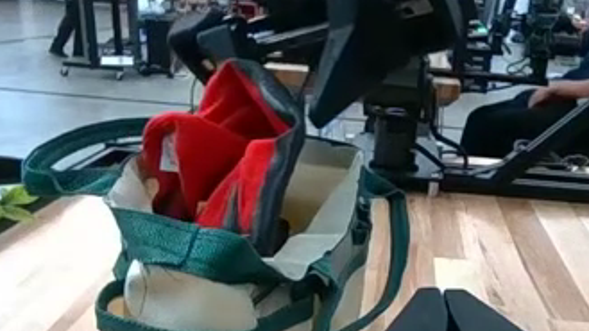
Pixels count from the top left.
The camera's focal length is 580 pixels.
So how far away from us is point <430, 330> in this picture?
3.2 inches.
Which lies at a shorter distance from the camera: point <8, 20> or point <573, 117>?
Point <573, 117>.
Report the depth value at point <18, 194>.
17.8 inches.
